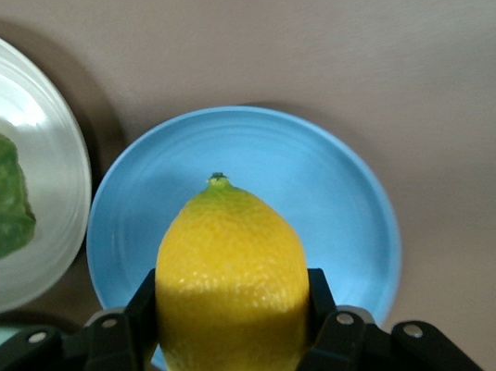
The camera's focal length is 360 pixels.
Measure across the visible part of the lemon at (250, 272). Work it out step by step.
Physical span ≈ 5.5 cm
Opposite edges: (156, 272), (306, 272)
Apparent span = 306 - 156 = 150 px
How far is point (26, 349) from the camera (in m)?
0.098
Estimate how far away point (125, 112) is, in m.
0.243
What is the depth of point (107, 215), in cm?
24.3
